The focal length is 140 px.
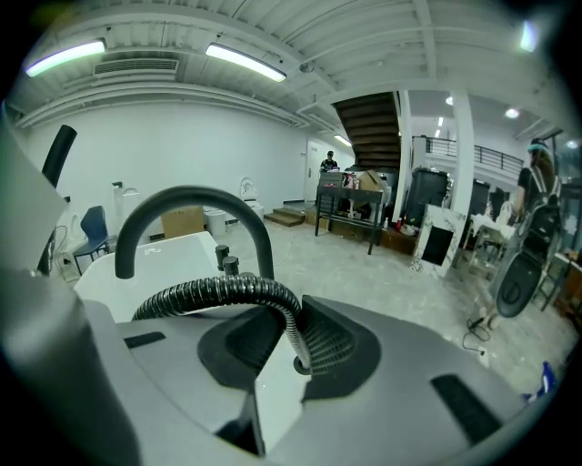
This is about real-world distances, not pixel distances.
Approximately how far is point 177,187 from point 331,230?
8.508 feet

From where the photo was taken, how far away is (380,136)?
2.48 metres

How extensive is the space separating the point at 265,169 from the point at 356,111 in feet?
7.96

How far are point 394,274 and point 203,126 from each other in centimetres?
370.8

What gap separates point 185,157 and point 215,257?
2.48m

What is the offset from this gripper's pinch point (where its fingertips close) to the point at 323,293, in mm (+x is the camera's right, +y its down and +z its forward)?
(263, 476, 998)

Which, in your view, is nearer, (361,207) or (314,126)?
(361,207)

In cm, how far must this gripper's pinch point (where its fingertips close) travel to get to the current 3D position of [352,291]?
123.8

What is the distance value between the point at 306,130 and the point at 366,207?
304.9 centimetres

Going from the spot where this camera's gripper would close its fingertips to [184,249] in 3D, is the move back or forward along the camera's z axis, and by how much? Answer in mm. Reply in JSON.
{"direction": "forward", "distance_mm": 558}

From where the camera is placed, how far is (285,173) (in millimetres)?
3511

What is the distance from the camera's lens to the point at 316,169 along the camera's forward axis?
169.68 inches

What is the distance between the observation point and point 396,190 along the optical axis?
2316mm

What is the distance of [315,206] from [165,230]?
318.4 cm

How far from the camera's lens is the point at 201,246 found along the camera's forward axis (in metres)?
0.63

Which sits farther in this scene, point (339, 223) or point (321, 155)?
point (321, 155)

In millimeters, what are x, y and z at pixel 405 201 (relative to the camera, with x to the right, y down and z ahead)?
(1853, -500, 1885)

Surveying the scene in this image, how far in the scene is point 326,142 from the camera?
4351mm

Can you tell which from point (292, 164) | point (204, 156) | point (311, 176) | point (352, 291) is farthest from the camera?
point (311, 176)

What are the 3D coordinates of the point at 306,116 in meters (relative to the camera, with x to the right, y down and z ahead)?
(0.297, -2.703, 2.677)

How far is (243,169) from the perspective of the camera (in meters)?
2.69

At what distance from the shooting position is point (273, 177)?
10.758 feet

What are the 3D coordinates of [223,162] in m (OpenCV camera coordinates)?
(-1.375, -1.359, 2.360)

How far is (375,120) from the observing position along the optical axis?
2149 millimetres

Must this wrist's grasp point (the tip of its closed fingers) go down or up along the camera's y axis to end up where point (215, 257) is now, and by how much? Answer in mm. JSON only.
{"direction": "down", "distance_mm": 54}

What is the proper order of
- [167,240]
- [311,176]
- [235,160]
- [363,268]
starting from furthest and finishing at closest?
[311,176], [235,160], [363,268], [167,240]

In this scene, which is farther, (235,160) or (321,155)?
(321,155)
